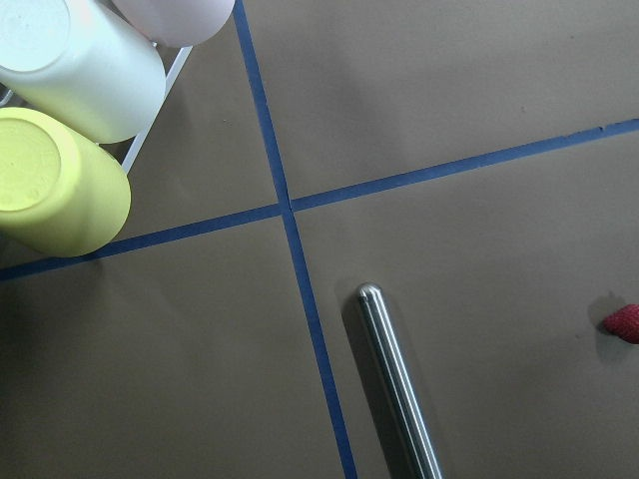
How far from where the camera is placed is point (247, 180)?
37.3cm

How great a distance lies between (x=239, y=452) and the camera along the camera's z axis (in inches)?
14.66

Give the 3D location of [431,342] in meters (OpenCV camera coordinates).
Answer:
(0.091, 0.082, 0.377)

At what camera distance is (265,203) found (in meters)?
0.373

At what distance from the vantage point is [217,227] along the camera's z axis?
37.3cm

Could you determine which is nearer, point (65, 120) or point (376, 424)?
point (65, 120)

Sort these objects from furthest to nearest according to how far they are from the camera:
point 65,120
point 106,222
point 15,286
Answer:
point 15,286
point 106,222
point 65,120

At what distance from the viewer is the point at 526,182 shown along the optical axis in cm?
37.8

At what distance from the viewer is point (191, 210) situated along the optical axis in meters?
0.372

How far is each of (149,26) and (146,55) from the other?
0.056ft

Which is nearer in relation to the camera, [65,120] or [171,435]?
[65,120]

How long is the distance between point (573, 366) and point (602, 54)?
0.258 metres

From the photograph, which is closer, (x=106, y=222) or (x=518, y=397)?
(x=106, y=222)

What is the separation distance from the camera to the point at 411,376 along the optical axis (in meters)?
0.376

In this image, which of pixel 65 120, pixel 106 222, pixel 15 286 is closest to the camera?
pixel 65 120

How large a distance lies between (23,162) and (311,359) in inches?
9.67

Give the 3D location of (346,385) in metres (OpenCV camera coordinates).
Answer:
(0.022, 0.117, 0.375)

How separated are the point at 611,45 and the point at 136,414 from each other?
490 mm

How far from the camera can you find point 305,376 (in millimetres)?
375

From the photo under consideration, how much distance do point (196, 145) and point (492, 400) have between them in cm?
31.7

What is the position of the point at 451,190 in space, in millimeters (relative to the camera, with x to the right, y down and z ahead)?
(107, -42, 377)

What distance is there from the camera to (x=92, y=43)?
22.0cm

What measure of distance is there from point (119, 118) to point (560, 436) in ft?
1.332
